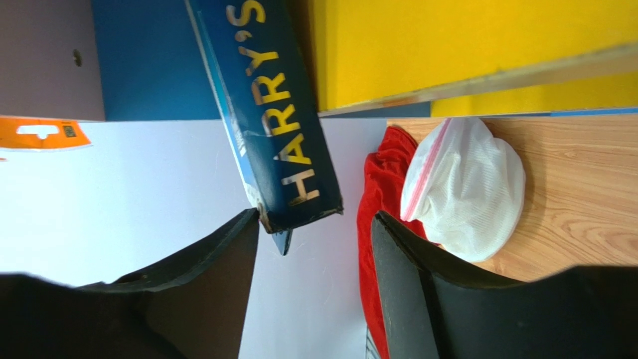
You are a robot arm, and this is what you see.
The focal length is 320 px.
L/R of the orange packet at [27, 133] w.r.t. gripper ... Left
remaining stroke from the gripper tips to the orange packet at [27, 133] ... 0.047 m
